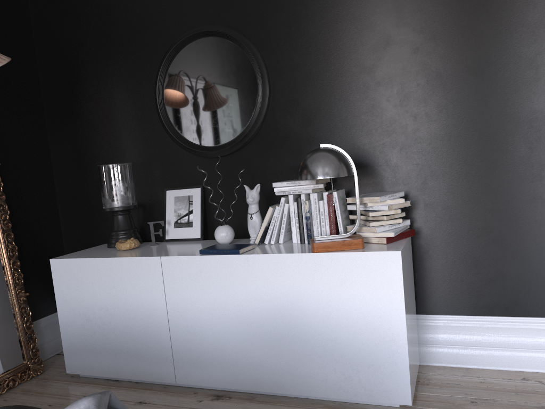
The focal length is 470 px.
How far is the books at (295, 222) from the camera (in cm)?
307.0
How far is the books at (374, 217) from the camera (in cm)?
285.9
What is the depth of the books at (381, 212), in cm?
284.2
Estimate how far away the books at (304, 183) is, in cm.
303.0
